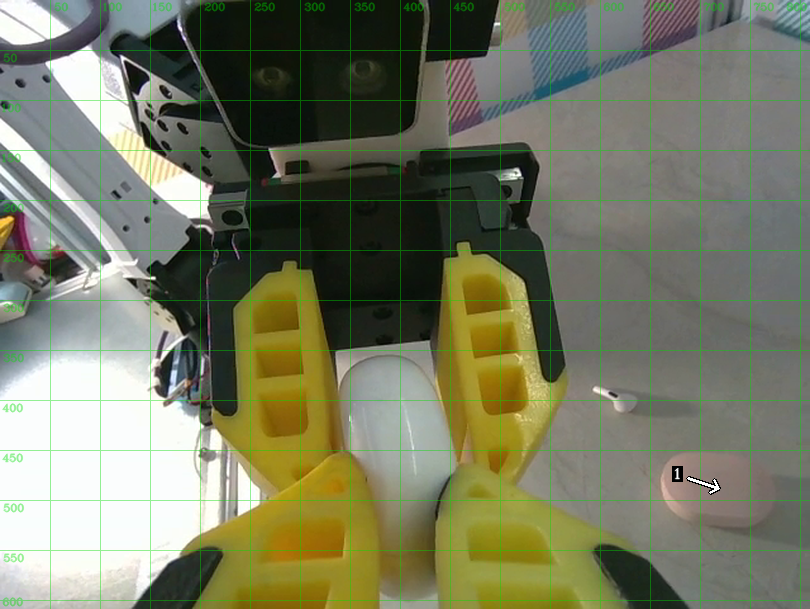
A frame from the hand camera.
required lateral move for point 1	Right.
